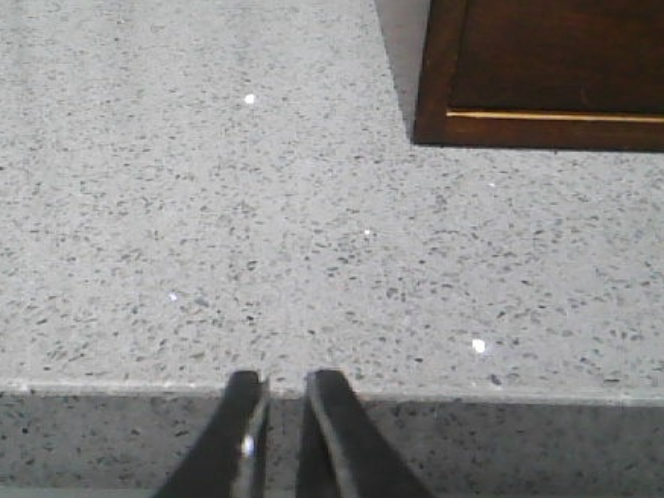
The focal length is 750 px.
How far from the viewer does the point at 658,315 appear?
217 mm

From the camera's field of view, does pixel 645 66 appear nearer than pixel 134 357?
No

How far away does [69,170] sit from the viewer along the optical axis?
262mm

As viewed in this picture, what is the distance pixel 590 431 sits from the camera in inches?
7.60

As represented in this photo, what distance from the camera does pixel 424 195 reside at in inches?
10.21

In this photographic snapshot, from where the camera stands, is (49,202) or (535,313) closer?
(535,313)

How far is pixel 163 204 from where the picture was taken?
0.25m

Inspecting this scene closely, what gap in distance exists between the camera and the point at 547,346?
0.20 meters

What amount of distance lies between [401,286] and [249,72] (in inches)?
6.21

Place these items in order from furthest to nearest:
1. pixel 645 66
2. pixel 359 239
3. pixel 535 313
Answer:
pixel 645 66, pixel 359 239, pixel 535 313

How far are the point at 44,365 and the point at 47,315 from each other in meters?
0.02

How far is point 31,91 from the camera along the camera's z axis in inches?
12.22

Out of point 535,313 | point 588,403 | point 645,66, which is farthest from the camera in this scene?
point 645,66

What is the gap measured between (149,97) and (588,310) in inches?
7.59

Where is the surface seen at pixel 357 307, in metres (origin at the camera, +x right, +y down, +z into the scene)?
(0.007, 0.016, 0.213)

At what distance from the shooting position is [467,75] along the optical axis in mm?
270

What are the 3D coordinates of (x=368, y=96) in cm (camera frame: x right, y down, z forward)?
(1.6, -6.5, 31.9)

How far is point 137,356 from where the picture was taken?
7.63 inches

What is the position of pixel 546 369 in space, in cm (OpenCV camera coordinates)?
(5.5, 3.1, 19.8)

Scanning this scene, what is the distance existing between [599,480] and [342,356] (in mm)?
73

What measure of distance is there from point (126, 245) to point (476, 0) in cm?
14.2

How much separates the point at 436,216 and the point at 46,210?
129 mm
